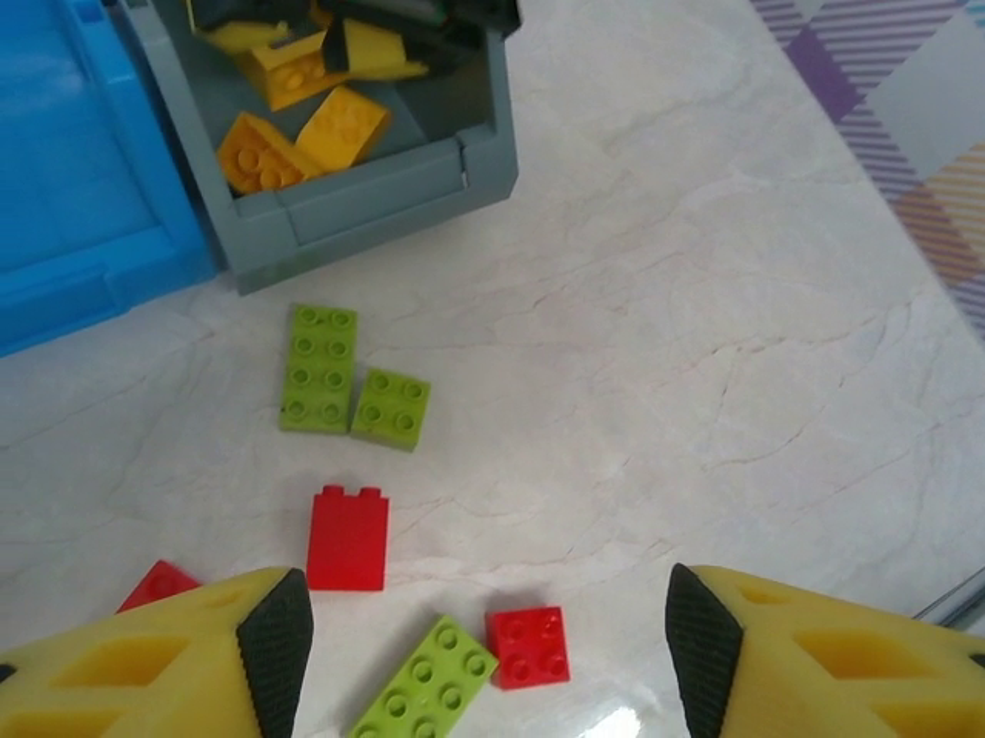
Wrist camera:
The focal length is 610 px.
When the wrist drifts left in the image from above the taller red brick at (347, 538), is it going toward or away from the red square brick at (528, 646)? Away from
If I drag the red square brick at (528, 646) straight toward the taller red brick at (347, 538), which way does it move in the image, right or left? Left
